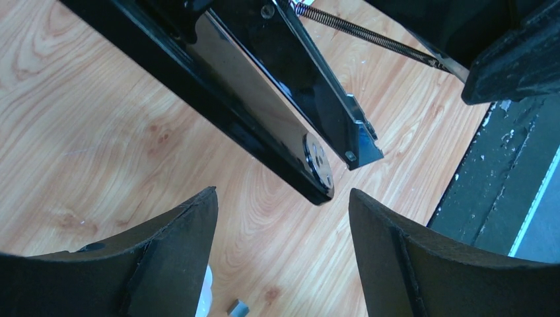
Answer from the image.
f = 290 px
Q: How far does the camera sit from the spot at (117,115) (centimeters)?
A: 21.9 centimeters.
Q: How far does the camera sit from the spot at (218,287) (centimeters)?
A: 24.4 centimeters.
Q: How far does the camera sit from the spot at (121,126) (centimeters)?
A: 22.0 centimeters.
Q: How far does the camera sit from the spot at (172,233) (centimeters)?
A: 8.7 centimeters.
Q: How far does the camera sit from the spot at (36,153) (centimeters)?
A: 20.4 centimeters.
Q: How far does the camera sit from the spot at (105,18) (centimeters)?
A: 5.6 centimeters.
